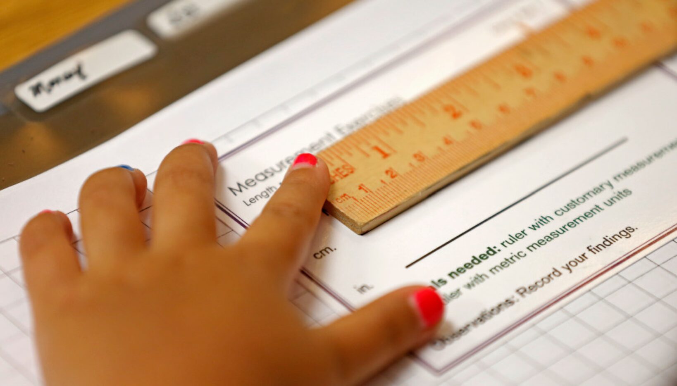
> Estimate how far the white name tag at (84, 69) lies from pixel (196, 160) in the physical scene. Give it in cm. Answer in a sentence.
The Euclidean distance from pixel (196, 160) to the white name tag at (84, 69) measures 7.2 centimetres.
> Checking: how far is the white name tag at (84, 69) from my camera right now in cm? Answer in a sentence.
The distance between the lens and the white name tag at (84, 69) is 33.8 centimetres.
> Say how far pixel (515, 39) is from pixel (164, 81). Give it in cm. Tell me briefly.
Going straight from pixel (515, 39) to pixel (164, 81) covers 11.8 centimetres.
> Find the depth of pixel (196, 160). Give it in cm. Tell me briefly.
Measured from the camera, pixel (196, 160) is 29.0 centimetres away.
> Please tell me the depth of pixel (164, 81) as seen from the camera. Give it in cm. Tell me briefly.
The depth at pixel (164, 81) is 33.5 centimetres.
